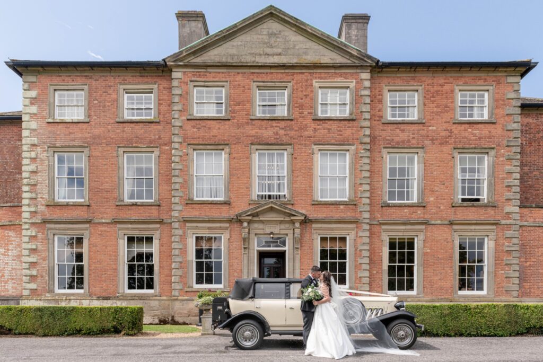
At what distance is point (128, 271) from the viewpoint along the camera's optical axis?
2005 cm

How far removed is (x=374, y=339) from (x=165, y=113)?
12.3m

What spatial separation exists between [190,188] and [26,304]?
324 inches

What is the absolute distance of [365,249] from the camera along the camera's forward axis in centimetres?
1966

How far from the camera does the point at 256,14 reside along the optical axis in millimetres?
19734

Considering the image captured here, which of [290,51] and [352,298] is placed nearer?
[352,298]

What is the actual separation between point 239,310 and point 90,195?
1030cm

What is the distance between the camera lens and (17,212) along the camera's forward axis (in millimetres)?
20594

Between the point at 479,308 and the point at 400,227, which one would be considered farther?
the point at 400,227

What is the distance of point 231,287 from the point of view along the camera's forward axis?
19.3m

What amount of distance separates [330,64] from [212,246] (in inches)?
353

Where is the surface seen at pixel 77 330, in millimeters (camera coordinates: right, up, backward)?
(-6078, -4689, -15062)

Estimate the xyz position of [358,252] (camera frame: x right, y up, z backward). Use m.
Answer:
(3.55, -2.93, -19.67)

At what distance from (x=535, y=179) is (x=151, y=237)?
682 inches

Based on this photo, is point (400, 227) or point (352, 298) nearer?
point (352, 298)

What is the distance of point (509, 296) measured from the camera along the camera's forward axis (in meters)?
19.6

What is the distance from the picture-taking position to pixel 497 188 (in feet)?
65.6

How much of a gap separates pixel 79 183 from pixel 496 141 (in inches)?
691

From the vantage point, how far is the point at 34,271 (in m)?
19.8

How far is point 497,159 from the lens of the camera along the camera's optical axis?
20.0 metres

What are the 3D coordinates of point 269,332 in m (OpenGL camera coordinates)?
(-0.06, -3.95, -12.54)
